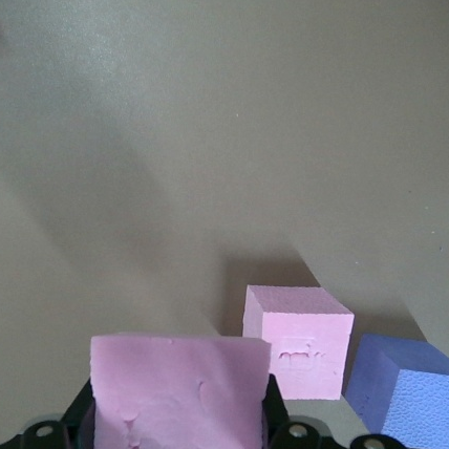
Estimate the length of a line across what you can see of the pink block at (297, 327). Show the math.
Actual size ≈ 7.9 cm
Edges: (295, 399), (299, 288)
Apparent size = √((299 - 295)² + (399 - 288)²) = 111 px
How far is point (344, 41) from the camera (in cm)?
28.3
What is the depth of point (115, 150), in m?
0.286
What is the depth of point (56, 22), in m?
0.266
